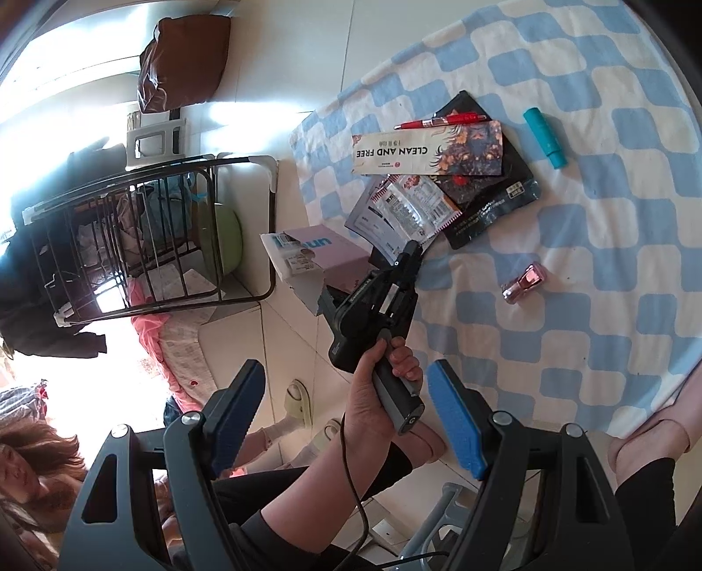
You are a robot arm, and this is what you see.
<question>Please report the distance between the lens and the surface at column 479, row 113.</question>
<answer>In camera coordinates, the surface at column 479, row 113 has a depth of 24.4 cm.</answer>
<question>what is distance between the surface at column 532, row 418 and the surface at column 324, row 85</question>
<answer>The surface at column 532, row 418 and the surface at column 324, row 85 sit about 67.8 cm from each other.</answer>
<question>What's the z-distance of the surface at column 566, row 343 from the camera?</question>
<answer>Seen from the camera, the surface at column 566, row 343 lies at a depth of 24.4 cm.</answer>
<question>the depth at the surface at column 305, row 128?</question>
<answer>The surface at column 305, row 128 sits 48.6 cm from the camera.</answer>
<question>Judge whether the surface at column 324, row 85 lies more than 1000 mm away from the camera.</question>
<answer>no</answer>
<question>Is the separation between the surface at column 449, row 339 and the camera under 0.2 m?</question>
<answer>no</answer>
